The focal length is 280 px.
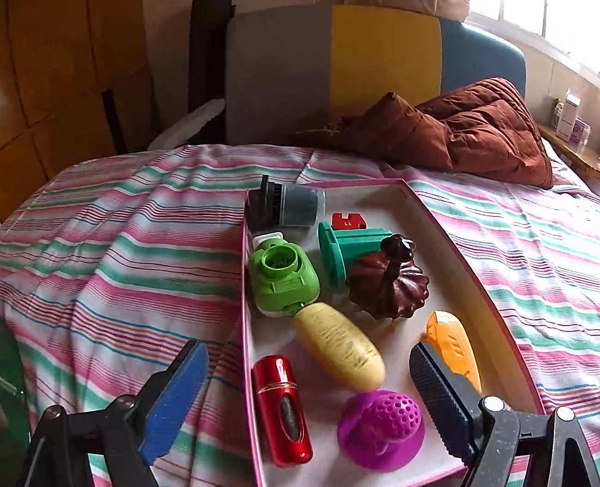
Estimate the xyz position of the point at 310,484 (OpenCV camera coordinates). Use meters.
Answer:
(0.005, 0.144, 0.124)

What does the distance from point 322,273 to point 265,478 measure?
0.580 feet

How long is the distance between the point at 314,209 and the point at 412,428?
0.700 feet

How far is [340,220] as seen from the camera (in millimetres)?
288

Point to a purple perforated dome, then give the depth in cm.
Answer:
(382, 431), 12.1 cm

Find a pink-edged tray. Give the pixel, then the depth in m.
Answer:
(455, 280), 0.232 m

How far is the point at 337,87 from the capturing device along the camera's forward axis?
2.806 ft

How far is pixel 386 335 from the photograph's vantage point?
20.4cm

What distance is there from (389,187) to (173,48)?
1320mm

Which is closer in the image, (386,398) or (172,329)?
(386,398)

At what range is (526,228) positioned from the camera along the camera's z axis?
0.32 m

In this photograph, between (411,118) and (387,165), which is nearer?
(411,118)

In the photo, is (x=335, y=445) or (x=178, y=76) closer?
(x=335, y=445)

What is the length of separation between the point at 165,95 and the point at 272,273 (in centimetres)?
140.4

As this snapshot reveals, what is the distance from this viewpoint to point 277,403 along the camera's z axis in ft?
0.48

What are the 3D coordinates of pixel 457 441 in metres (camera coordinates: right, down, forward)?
(0.046, 0.057, 0.058)

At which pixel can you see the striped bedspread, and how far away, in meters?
(102,265), 0.263 meters

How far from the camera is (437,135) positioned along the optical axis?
398 millimetres

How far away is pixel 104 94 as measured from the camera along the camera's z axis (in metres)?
0.82

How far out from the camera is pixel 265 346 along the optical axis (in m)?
0.20

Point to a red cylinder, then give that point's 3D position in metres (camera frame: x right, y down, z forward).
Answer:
(282, 411), at (-0.011, 0.097, 0.144)

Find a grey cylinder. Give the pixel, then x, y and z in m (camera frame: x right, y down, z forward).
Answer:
(291, 205), at (-0.008, -0.037, 0.276)
